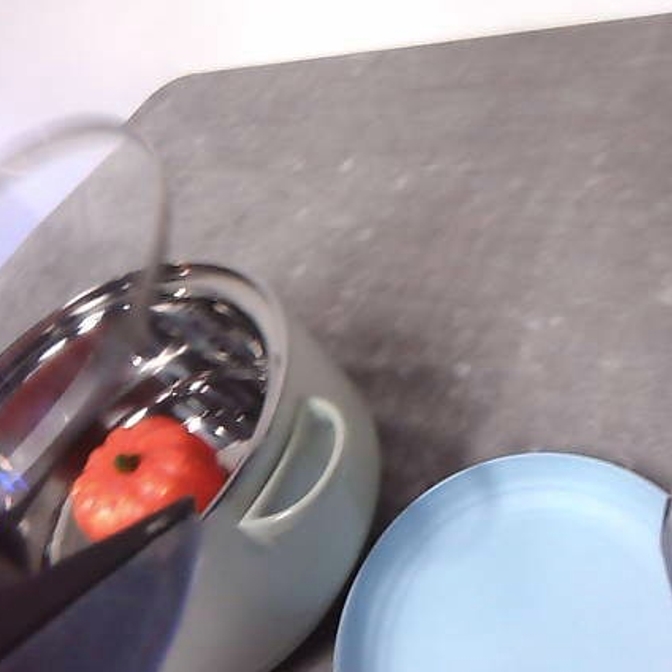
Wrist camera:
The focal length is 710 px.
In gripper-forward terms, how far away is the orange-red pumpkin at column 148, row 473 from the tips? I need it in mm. It's 225 mm.
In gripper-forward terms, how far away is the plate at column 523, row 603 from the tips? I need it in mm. It's 194 mm.
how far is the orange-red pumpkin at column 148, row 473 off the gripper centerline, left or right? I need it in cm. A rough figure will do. I'd say 15 cm left.
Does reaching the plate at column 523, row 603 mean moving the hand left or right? Should be right.
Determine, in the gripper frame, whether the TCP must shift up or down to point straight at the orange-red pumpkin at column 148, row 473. Move the gripper down.
